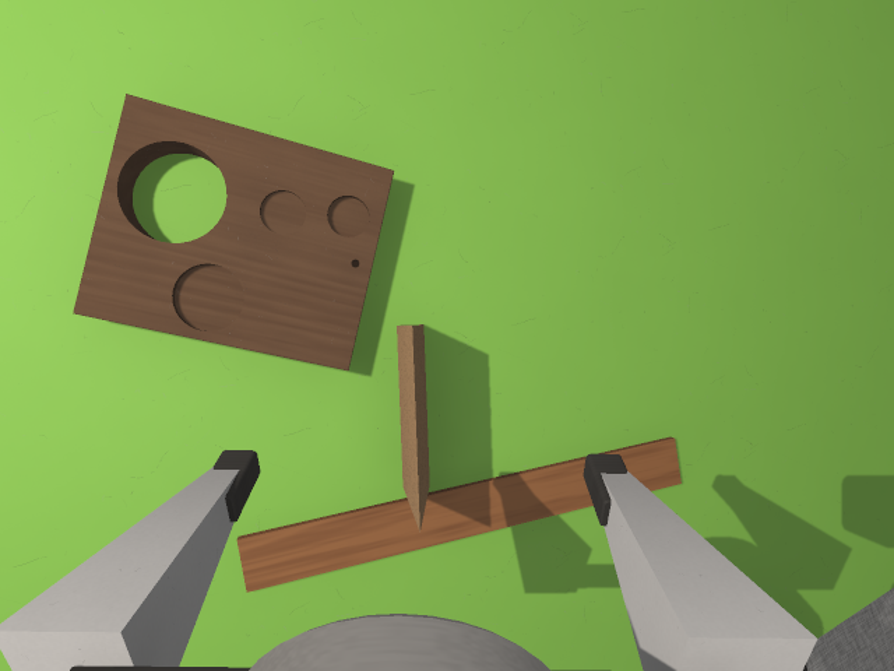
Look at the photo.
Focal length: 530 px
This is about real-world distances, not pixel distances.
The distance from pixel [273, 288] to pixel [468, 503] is 0.18 metres.
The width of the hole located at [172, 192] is 0.05 metres.
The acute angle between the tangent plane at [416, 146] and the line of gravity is 90 degrees.
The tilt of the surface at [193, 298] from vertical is 90 degrees.
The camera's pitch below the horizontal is 79 degrees.
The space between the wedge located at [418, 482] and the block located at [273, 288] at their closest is 0.02 metres.
